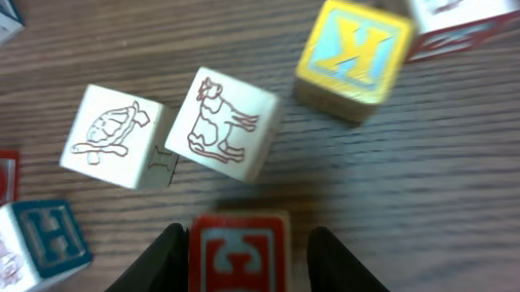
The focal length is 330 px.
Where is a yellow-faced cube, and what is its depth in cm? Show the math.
Position in the image: (360, 39)
Opposite edges: (308, 40), (395, 76)
Apparent size = √((395 - 308)² + (76 - 40)²) = 94 px
Actual size ≈ 2.9 cm
Depth = focal length · actual size / apparent size = 330 · 2.9 / 94 = 10.2 cm
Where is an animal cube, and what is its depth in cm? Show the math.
Position in the image: (115, 152)
Opposite edges: (74, 124), (176, 155)
Apparent size = √((176 - 74)² + (155 - 124)²) = 107 px
Actual size ≈ 3.7 cm
Depth = focal length · actual size / apparent size = 330 · 3.7 / 107 = 11.4 cm
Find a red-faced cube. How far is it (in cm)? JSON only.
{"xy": [238, 278], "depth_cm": 8.4}
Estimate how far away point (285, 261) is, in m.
0.085
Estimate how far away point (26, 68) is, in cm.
15.7
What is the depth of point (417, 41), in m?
0.112
